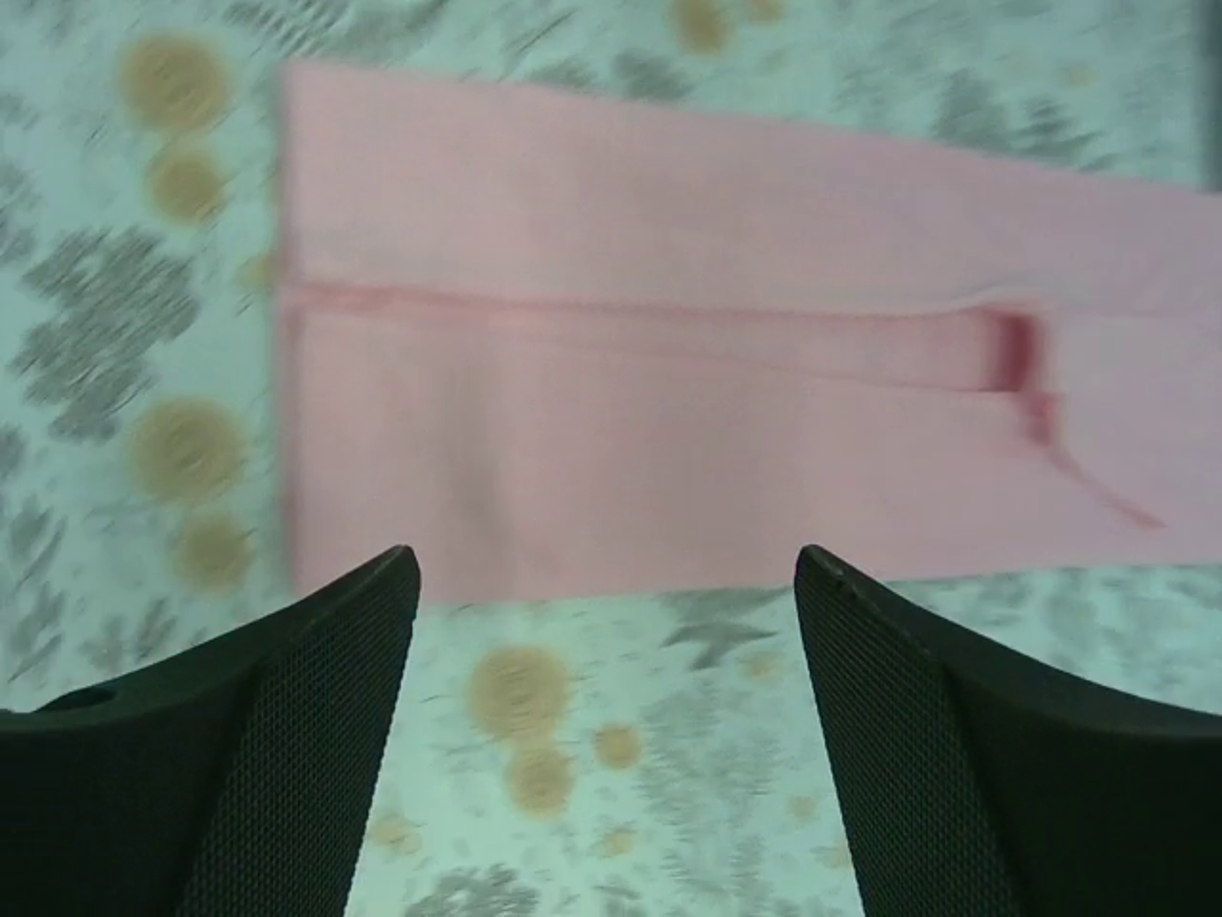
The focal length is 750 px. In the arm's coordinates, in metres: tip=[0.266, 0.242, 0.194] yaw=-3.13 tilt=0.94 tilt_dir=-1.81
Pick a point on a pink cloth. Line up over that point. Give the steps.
Pink cloth: pixel (613, 344)
Spot straight below the gripper: (475, 520)
Gap right in the image ≈ 0.064 m
Gap up in the image ≈ 0.081 m
Image right, in the arm's axes = (cos(yaw), sin(yaw)) = (cos(-3.13), sin(-3.13)) = (-1.000, -0.012)
Image up, in the arm's axes = (-sin(yaw), cos(yaw)) = (0.012, -1.000)
Move = gap right · image right + gap up · image up = 0.064 · (-1.000, -0.012) + 0.081 · (0.012, -1.000) = (-0.063, -0.082) m
Target = tip + move = (0.266, 0.242) + (-0.063, -0.082) = (0.203, 0.160) m
Length of the move = √((-0.063)² + (-0.082)²) = 0.103 m
Lined up before the move (within 0.02 m)? 0.103 ≥ 0.02, so no
